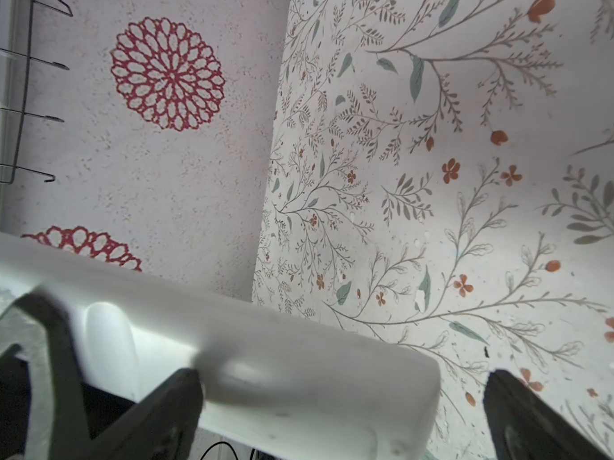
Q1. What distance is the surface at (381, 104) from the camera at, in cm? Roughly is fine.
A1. 29 centimetres.

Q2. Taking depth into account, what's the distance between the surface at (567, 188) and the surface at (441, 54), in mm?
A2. 141 millimetres.

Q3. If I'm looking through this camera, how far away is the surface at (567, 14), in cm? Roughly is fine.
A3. 15 centimetres.

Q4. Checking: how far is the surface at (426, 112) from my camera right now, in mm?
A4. 235 millimetres.

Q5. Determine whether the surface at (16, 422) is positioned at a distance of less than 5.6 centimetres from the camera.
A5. No.

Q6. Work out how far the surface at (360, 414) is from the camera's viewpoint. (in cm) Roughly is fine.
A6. 8 centimetres.

